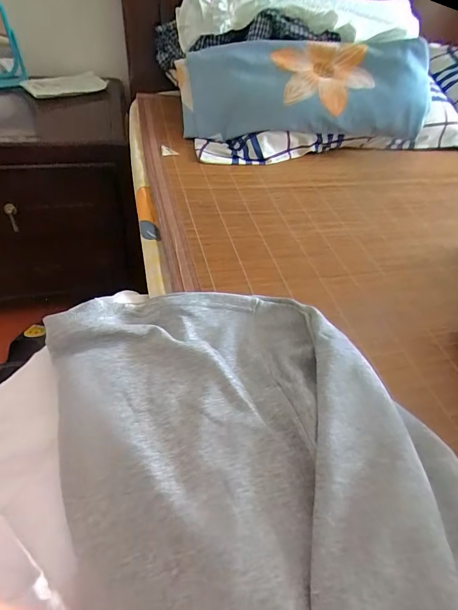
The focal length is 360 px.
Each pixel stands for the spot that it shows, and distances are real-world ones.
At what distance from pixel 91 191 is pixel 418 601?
849 millimetres

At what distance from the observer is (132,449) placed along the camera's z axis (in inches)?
12.35

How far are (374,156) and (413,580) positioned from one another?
30.17 inches

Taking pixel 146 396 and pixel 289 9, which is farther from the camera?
pixel 289 9

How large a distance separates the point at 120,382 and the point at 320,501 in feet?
0.697

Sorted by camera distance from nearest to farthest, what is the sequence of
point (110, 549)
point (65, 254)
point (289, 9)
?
point (110, 549), point (289, 9), point (65, 254)

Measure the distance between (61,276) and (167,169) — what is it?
488mm

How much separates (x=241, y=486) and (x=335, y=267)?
0.340m

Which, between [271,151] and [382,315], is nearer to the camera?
[382,315]

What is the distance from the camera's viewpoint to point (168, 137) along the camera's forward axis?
0.741 meters

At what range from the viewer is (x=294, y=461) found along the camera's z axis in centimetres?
32.0

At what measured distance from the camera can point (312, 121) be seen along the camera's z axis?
0.700 metres

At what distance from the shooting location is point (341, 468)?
0.942ft

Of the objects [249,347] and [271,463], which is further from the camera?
[249,347]

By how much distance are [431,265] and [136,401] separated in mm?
471

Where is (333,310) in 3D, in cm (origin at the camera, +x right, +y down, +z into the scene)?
(13.6, 0.7, 46.9)

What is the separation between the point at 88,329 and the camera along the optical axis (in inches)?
15.39

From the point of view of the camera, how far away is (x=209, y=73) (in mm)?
702

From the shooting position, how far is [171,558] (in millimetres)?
269

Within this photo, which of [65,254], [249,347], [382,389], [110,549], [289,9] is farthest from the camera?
[65,254]

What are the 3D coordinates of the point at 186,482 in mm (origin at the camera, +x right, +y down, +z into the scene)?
(-35, 147, 297)

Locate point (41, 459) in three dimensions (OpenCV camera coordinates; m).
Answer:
(-0.183, 0.151, 0.351)

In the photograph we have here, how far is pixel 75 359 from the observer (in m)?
0.376
